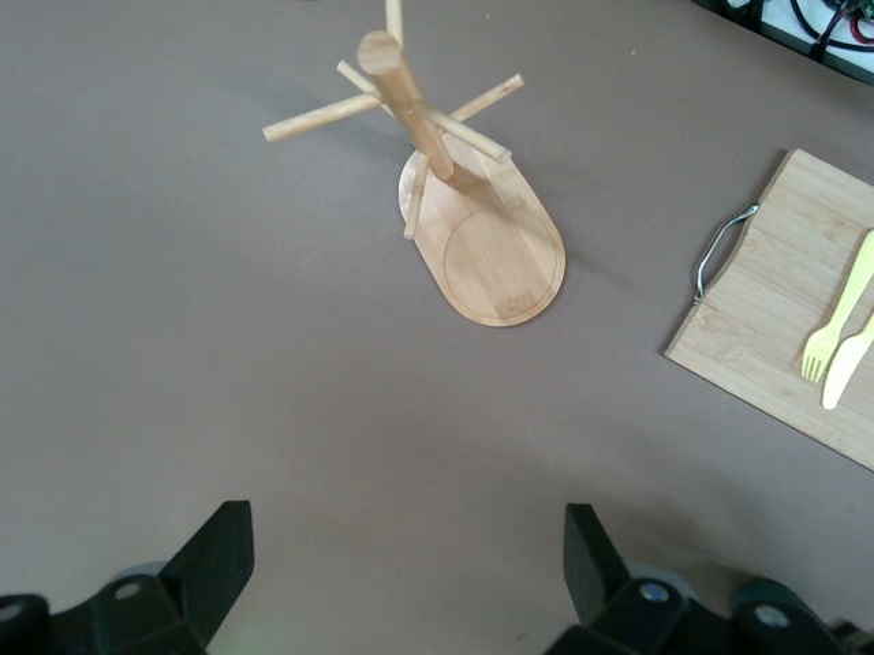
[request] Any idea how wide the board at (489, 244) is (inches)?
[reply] 5.3 in.
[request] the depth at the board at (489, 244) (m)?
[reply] 0.563 m.
